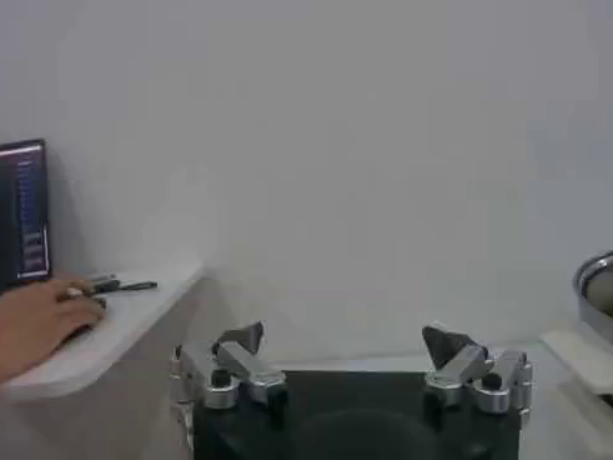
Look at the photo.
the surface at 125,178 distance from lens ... 0.728m
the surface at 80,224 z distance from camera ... 0.762m
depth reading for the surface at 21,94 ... 0.719m
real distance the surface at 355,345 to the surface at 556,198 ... 0.416m
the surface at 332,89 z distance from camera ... 0.644m
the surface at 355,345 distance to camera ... 0.742m
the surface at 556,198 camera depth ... 0.631m
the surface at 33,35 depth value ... 0.692m
